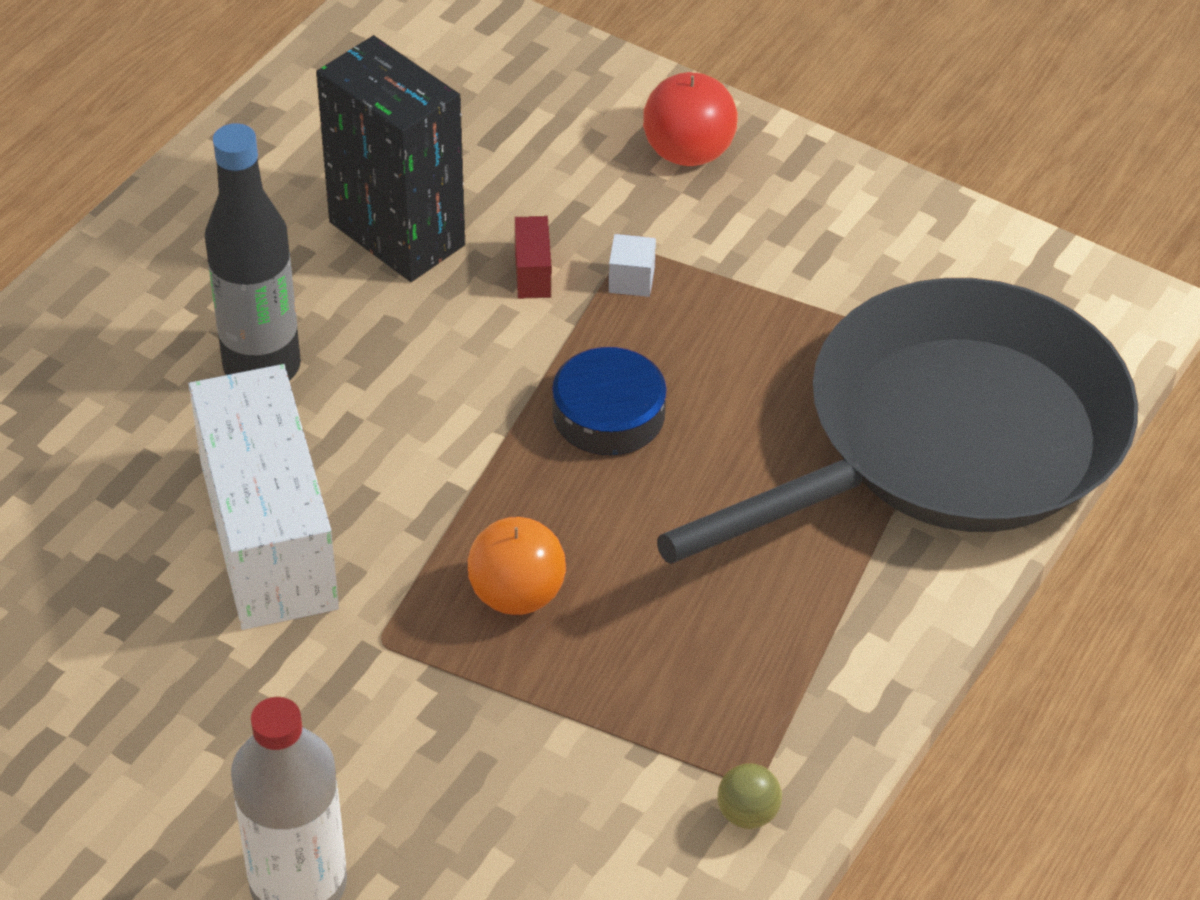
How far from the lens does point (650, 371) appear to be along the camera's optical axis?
6.385 feet

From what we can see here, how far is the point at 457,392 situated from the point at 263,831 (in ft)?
1.578

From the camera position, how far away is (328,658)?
1814mm

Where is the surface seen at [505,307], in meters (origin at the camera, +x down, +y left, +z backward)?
(-0.112, 0.074, -2.038)

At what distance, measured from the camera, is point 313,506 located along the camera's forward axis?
1.788m

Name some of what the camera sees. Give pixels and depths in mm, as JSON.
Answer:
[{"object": "can", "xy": [609, 400], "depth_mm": 1926}, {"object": "box", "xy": [392, 157], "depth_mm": 1964}]

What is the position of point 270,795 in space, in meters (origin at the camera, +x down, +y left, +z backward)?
(0.209, 0.199, -1.576)

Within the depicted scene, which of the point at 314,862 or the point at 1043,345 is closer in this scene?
the point at 314,862

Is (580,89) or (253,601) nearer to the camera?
(253,601)

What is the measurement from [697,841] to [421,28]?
850mm

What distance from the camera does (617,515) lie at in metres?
1.900

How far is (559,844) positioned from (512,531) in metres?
0.225

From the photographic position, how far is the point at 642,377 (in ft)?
6.371

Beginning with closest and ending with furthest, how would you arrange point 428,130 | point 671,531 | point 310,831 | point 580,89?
point 310,831 → point 671,531 → point 428,130 → point 580,89

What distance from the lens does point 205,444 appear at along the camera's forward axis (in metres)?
1.823

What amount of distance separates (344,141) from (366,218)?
71 millimetres

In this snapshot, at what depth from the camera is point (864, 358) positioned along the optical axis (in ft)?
6.522

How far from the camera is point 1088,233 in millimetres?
3246
